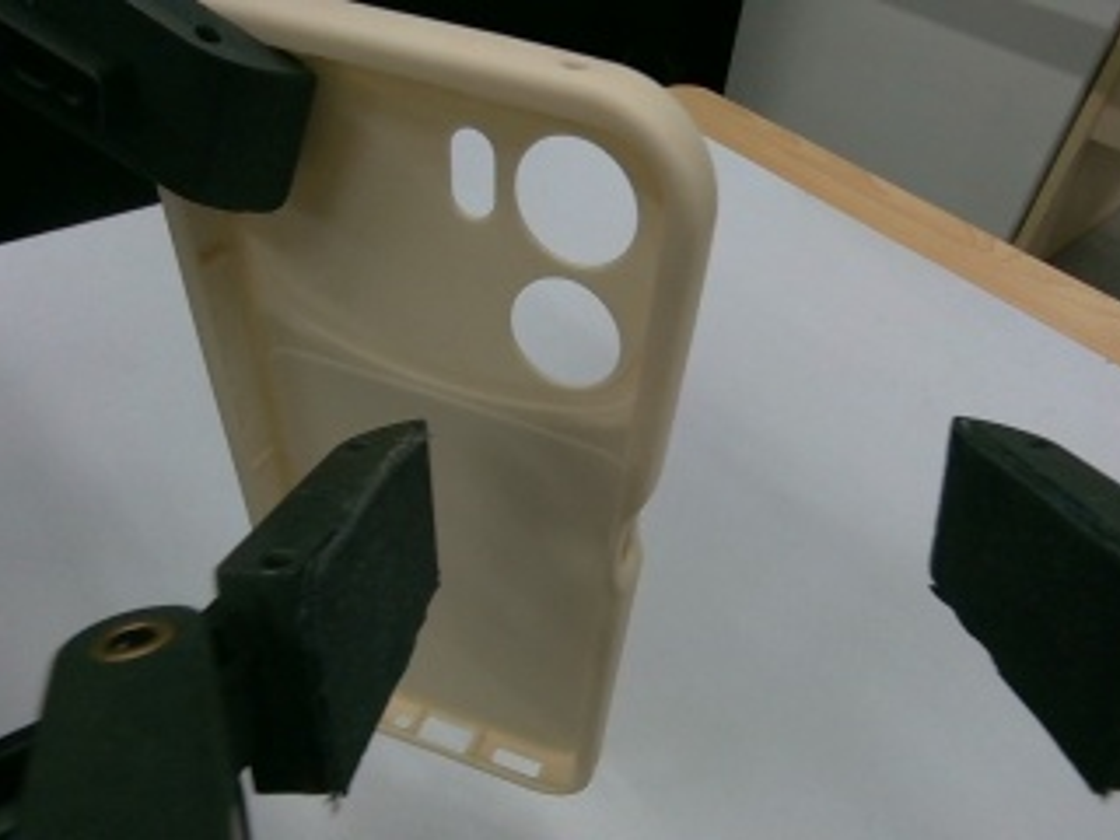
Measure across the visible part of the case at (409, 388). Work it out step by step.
Physical size ≈ 7.9 cm
Edges: (205, 343), (663, 444)
Size in pixels = √((663 - 205)² + (444 - 343)²) = 469 px
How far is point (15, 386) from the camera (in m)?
0.322
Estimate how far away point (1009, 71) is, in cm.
131.1
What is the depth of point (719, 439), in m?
0.332
